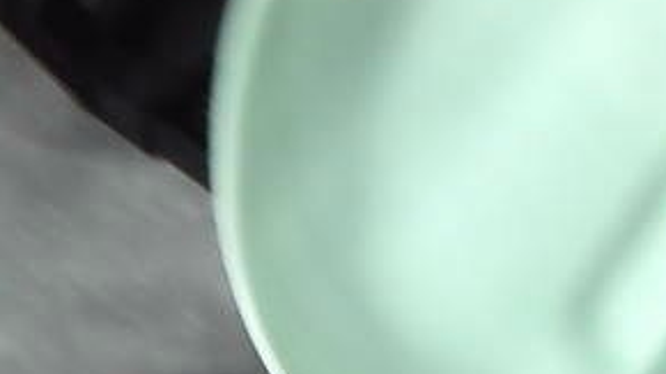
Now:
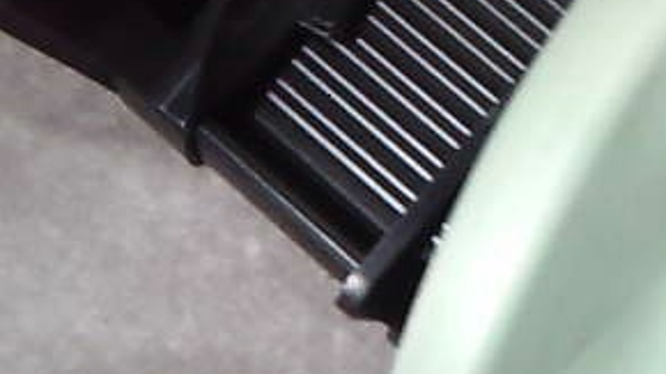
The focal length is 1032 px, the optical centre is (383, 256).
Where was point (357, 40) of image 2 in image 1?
hidden
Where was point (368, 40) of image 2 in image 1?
hidden
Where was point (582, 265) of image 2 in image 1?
[341, 62]
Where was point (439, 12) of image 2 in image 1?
hidden
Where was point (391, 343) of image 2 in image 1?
hidden
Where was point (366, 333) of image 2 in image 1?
hidden
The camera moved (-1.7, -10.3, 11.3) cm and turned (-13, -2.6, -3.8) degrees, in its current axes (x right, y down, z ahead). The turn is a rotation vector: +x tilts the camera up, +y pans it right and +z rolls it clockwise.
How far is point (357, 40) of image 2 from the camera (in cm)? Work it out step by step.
Match in image 1: hidden, so can't triangulate
Estimated depth ~ 24.0 cm
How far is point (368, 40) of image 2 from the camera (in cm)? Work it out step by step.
Match in image 1: hidden, so can't triangulate
Estimated depth ~ 24.0 cm
